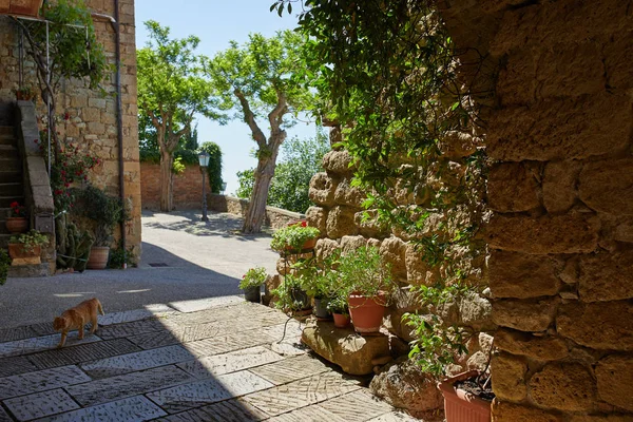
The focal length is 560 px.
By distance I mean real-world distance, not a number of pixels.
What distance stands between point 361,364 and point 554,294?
193cm

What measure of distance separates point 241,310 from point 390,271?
6.29ft

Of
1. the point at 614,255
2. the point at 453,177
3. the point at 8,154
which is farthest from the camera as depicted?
the point at 8,154

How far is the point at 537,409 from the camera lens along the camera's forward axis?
194 cm

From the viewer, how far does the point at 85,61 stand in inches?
360

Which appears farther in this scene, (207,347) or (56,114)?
(56,114)

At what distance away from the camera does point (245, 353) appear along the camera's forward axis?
4008 mm

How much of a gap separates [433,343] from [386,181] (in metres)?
0.84

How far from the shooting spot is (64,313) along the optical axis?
4.09m

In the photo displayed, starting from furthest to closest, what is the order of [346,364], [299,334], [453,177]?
[299,334], [346,364], [453,177]

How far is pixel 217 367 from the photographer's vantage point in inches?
147

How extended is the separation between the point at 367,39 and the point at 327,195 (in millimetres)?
2119

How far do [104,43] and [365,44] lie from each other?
8.73 metres

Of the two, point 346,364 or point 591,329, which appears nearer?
point 591,329

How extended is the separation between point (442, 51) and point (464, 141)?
0.66 meters

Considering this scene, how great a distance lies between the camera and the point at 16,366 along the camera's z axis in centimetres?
365

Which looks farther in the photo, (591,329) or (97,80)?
(97,80)

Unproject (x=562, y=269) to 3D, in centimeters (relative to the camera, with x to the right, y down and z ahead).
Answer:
(82, 20, 186)

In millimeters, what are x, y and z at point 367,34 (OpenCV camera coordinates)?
(218, -752, 2373)

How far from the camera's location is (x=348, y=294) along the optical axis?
3.74 meters

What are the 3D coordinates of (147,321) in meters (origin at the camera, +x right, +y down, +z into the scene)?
(-1.46, 0.95, 4.80)

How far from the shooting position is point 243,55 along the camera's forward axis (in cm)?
1700

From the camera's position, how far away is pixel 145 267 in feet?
33.3
